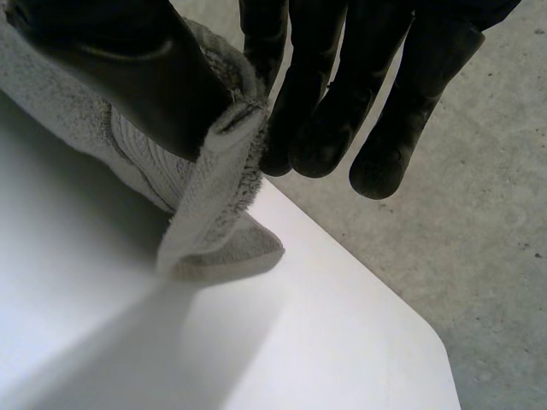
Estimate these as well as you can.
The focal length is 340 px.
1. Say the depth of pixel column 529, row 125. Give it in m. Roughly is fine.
Approx. 0.51 m.
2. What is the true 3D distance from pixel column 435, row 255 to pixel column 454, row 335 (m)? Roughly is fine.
Approx. 0.15 m.
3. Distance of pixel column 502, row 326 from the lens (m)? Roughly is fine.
Approx. 0.58 m.
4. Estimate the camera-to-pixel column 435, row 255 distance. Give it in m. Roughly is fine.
Approx. 0.59 m.
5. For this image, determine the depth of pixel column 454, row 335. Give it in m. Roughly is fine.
Approx. 0.60 m.
